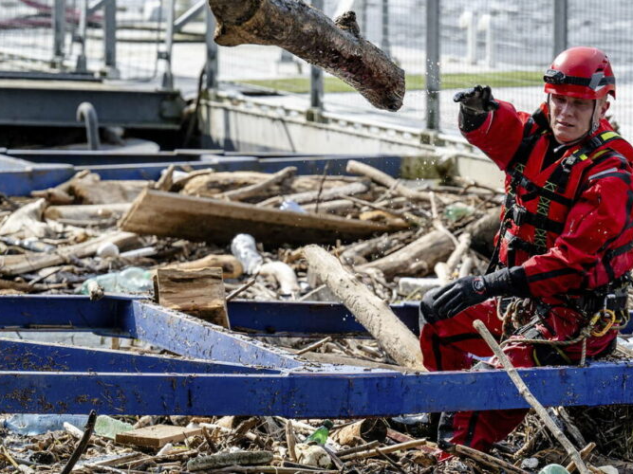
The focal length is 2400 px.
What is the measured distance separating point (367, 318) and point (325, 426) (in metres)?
1.23

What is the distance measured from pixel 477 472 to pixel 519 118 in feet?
6.02

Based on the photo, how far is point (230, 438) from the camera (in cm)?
937

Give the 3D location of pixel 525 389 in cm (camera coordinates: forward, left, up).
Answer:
(838, -73, -53)

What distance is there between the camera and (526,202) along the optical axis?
32.4ft

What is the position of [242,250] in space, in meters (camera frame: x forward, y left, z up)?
(16.36, 0.50, -0.09)

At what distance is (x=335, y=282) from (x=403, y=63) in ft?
39.1

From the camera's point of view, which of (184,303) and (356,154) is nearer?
(184,303)

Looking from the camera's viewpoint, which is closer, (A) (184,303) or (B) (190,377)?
(B) (190,377)

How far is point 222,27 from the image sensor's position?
828cm

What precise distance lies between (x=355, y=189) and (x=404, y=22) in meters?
4.71

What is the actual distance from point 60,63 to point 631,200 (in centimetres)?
2517

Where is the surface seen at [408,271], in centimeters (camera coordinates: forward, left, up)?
(1587, -61, -23)

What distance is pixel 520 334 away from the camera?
9926 millimetres

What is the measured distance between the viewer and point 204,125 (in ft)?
95.3

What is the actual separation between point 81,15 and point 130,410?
23769mm

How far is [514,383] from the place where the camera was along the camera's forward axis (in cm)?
889

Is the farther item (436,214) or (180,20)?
(180,20)

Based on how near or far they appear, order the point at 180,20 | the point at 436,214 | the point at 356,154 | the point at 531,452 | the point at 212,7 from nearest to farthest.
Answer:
1. the point at 212,7
2. the point at 531,452
3. the point at 436,214
4. the point at 356,154
5. the point at 180,20

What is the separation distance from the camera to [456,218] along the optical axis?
58.9 ft

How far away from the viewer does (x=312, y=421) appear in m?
10.1

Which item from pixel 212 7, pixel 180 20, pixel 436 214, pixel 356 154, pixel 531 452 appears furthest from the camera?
pixel 180 20

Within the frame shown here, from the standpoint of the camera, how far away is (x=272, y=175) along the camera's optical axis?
64.1 ft
